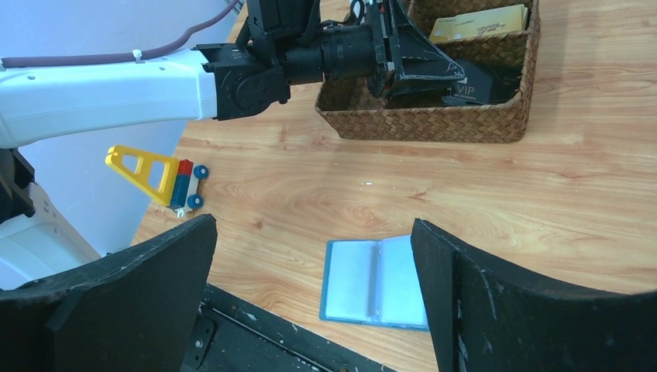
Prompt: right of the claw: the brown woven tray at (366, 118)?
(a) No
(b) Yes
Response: b

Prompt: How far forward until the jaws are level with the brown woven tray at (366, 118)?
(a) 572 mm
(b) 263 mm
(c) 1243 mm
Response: b

